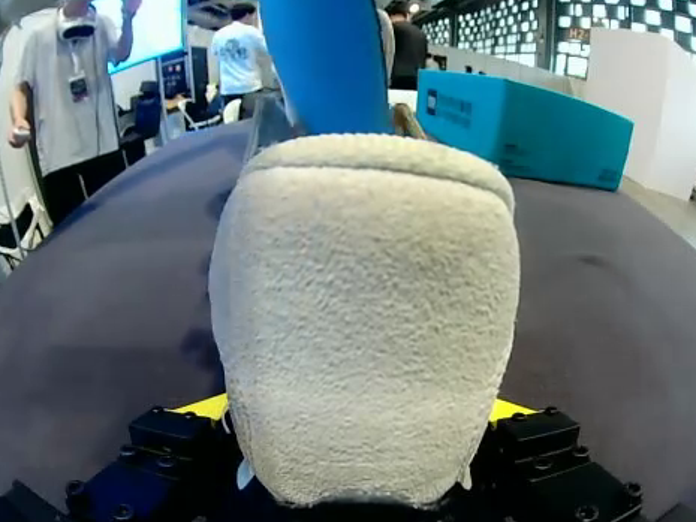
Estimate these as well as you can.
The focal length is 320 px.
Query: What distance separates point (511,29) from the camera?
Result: Along the camera's viewing axis, point (511,29) is 473.1 cm out.
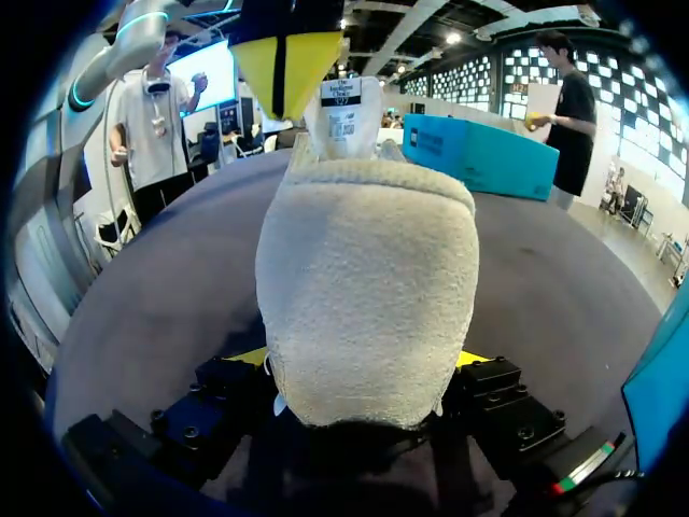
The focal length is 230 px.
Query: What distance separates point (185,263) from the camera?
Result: Along the camera's viewing axis, point (185,263) is 20.8 cm out.
